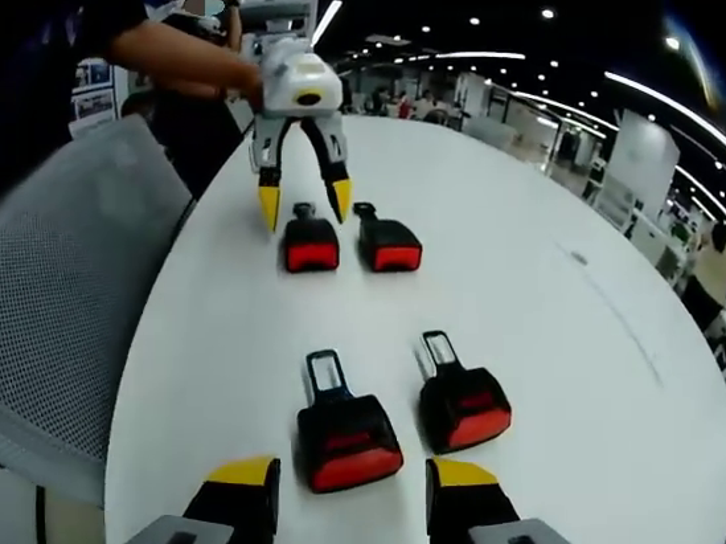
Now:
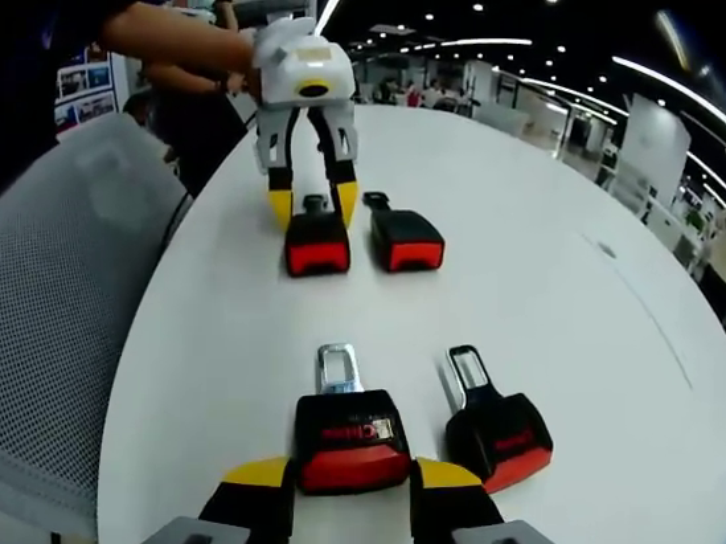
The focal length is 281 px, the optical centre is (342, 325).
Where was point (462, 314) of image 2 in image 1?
[436, 308]
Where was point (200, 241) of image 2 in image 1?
[203, 240]
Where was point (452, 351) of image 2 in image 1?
[426, 334]
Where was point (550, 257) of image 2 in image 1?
[523, 262]
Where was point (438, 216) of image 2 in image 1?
[420, 224]
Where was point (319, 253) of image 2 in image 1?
[312, 252]
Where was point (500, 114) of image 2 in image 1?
[490, 127]
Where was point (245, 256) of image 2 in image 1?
[245, 254]
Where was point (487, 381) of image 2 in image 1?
[454, 359]
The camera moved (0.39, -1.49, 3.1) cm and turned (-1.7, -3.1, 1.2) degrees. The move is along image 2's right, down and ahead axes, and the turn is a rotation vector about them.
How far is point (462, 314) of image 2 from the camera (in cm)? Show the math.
Same point in image 1: (436, 308)
Lens distortion: too large to triangulate
Estimated depth ≈ 19.9 cm
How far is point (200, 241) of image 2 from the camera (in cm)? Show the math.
Same point in image 1: (203, 240)
Lens distortion: too large to triangulate
Estimated depth ≈ 27.2 cm
